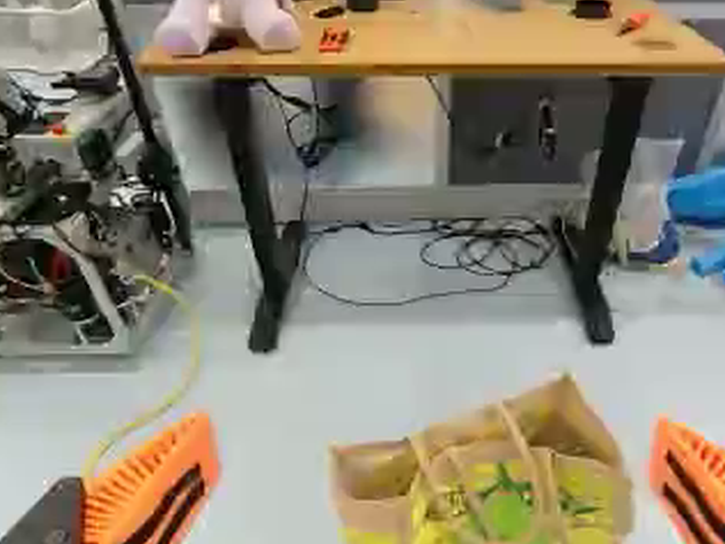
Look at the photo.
(1) Tell me if the point at 590,113 is farther away than the table at 471,37. Write 1 for yes and 0 for no.
Solution: 1
(2) Of the point at 597,338 and the point at 301,487, which sits deeper in the scene?
Solution: the point at 597,338
(3) The point at 60,203 is how far from the camera?
Solution: 123 centimetres
